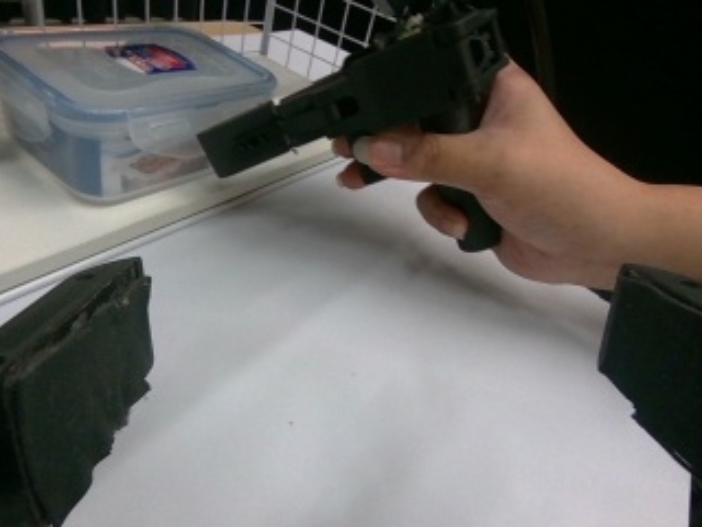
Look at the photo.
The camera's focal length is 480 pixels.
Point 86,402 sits 6.9 centimetres from the camera.
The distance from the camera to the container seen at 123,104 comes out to 19.9 centimetres.
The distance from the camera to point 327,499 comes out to 16.1 centimetres.
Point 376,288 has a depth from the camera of 25.5 centimetres.
